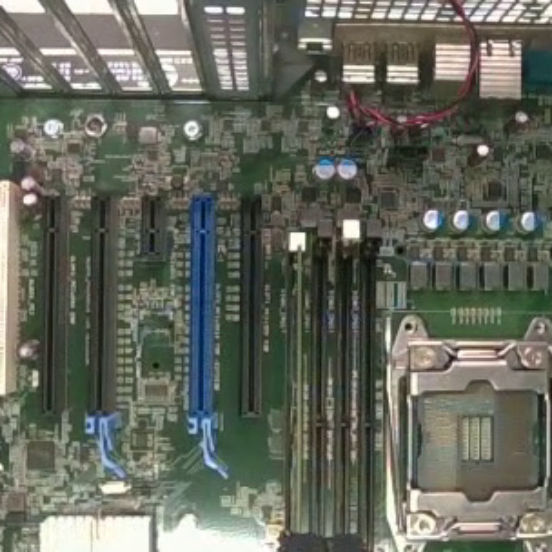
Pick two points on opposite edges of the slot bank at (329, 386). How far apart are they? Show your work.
True span ≈ 3.5 cm
Opposite edges: (288, 386), (372, 387)
Span in pixels = sqrt((372 - 288)^2 + (387 - 386)^2) = 84 px
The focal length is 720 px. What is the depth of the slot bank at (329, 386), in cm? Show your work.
Distance = focal length * true span / span in pixels = 720 * 3.5 / 84 = 30.0 cm
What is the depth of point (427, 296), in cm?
30.6
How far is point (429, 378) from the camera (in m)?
0.30
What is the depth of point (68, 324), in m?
0.30
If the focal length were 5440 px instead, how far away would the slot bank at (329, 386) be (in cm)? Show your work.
Distance = focal length * true span / span in pixels = 5440 * 3.5 / 84 = 226.7 cm
